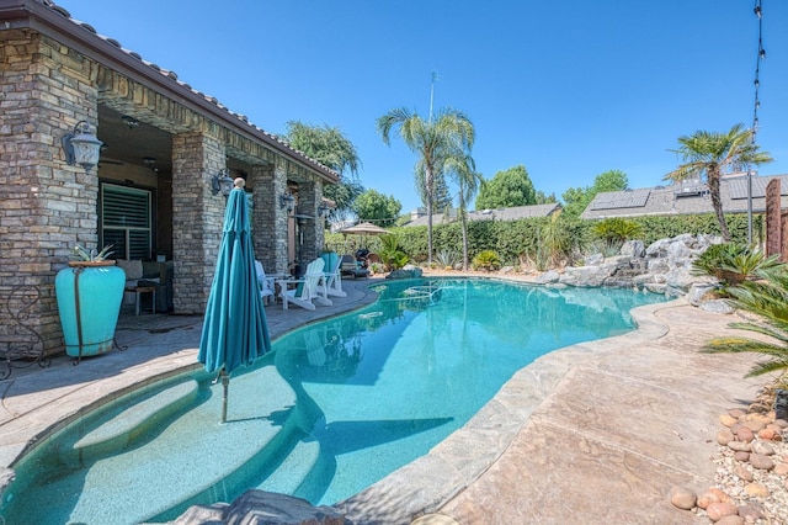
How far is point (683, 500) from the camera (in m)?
1.886
